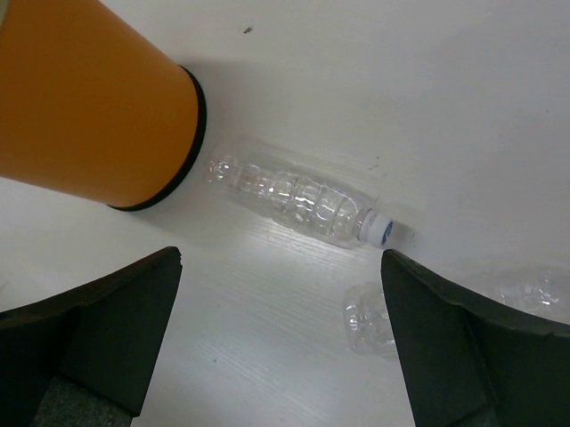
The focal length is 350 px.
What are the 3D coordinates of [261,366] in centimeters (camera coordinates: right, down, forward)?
(-3.4, 16.8, 37.4)

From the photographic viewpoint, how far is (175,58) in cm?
52.3

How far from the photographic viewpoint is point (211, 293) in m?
0.417

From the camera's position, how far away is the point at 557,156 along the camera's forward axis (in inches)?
12.05

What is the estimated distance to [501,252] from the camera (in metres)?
0.308

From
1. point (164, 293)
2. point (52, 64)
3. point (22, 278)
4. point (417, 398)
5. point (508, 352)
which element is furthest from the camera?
point (22, 278)

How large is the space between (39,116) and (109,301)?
30.1cm

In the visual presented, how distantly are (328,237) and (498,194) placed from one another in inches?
6.56

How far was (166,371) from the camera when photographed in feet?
1.378

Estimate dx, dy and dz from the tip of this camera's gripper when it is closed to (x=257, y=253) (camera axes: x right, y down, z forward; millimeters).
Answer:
(-35, 29, 254)

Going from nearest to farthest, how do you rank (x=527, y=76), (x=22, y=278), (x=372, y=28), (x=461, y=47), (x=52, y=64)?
1. (x=52, y=64)
2. (x=527, y=76)
3. (x=461, y=47)
4. (x=372, y=28)
5. (x=22, y=278)

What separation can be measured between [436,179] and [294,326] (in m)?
0.209

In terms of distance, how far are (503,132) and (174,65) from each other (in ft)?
1.289

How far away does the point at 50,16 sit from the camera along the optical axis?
0.290m

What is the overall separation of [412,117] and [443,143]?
0.042 m

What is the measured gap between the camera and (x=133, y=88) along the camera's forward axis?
37.3cm

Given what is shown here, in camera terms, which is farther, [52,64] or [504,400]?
[52,64]

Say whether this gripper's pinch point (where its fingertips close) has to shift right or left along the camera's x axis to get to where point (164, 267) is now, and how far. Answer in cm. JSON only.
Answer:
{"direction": "left", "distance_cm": 4.2}

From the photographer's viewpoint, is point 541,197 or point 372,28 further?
point 372,28

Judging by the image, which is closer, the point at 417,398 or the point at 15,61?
the point at 417,398

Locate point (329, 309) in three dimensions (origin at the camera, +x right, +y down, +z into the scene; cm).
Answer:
(3.7, 10.1, 35.8)

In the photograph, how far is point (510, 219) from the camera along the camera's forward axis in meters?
0.311

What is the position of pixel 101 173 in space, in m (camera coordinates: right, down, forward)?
(-0.218, -0.042, 0.395)

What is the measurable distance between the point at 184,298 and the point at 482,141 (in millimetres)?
373

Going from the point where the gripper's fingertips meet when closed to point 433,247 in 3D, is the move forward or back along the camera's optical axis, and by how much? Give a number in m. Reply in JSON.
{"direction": "forward", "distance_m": 0.182}

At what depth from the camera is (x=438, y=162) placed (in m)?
0.345

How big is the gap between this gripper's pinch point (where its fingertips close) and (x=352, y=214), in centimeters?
21.6
